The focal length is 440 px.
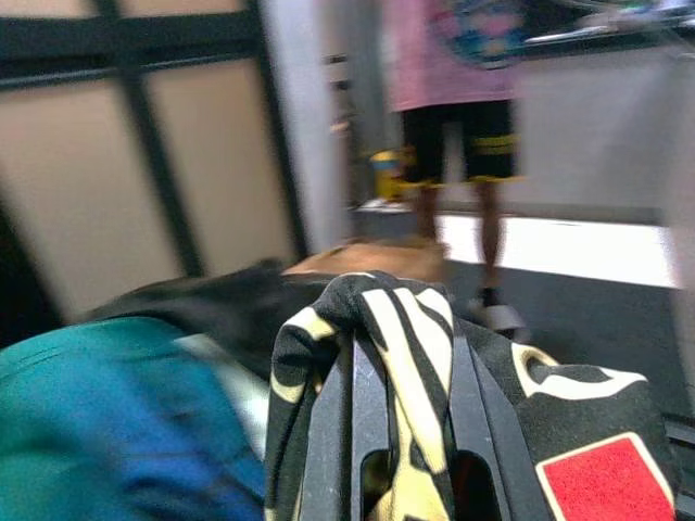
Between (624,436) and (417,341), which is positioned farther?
(624,436)

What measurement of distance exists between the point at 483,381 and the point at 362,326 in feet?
0.082

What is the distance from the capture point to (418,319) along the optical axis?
8.7 cm

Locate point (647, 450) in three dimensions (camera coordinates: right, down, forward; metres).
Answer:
(0.073, 0.047, 0.107)

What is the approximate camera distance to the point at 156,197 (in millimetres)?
914

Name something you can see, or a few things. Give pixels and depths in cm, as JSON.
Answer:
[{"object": "black-and-cream patterned garment", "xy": [403, 327], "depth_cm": 8.5}]

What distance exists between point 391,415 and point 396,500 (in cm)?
1.3

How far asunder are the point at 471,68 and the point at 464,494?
1199mm

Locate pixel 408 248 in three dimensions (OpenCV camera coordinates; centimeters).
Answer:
(16.3, -2.0, 114.8)

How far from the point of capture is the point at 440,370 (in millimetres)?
79

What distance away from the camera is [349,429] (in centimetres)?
7.1

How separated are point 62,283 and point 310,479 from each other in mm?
908

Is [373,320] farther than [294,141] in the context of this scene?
No

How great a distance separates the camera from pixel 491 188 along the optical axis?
128.0cm

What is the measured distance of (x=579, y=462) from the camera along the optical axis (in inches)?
4.02

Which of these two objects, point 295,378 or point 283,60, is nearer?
point 295,378

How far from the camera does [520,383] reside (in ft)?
0.400

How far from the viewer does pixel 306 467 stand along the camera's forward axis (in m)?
0.067
